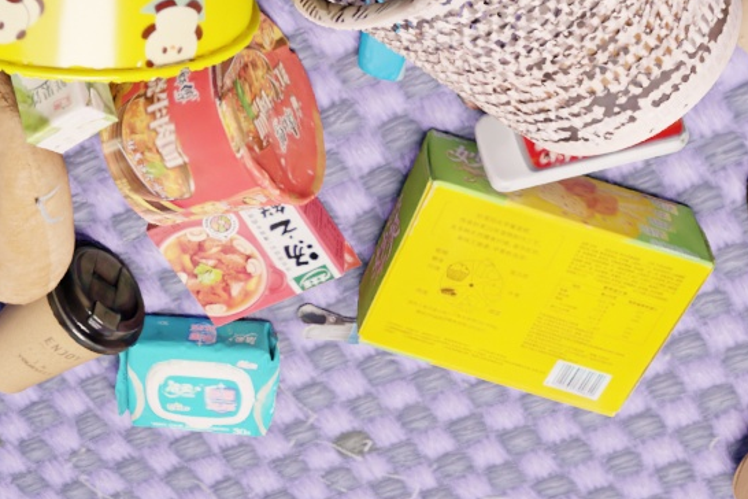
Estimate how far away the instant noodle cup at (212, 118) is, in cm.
84.5
